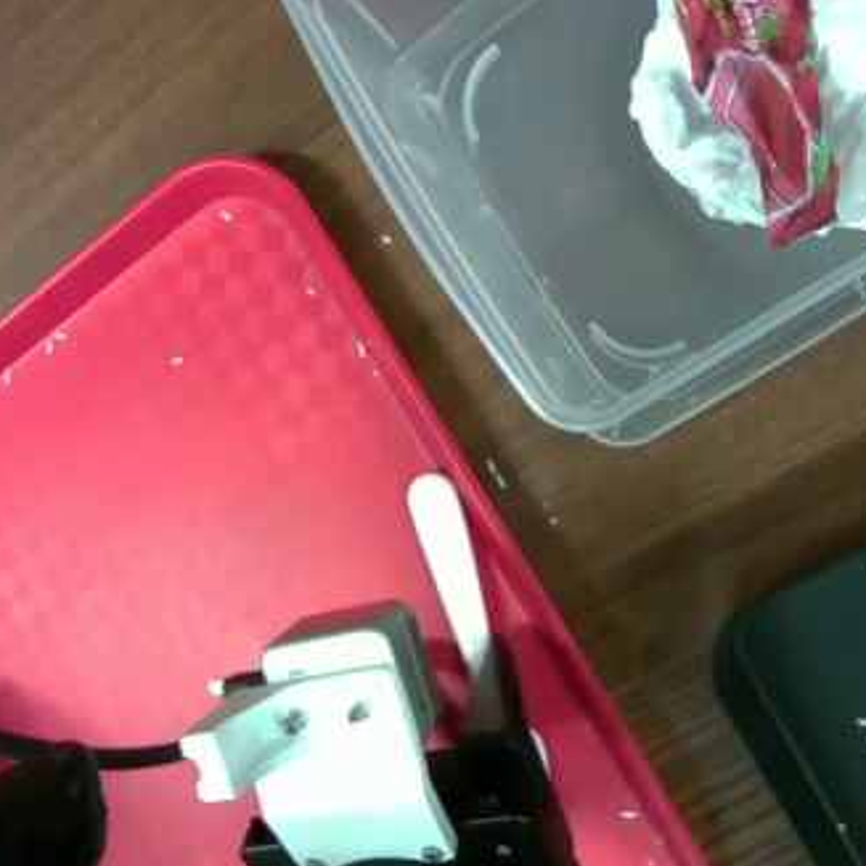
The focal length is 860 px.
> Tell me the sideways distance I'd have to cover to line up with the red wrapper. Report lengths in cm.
8 to the right
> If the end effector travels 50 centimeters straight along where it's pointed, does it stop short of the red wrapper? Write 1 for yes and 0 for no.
0
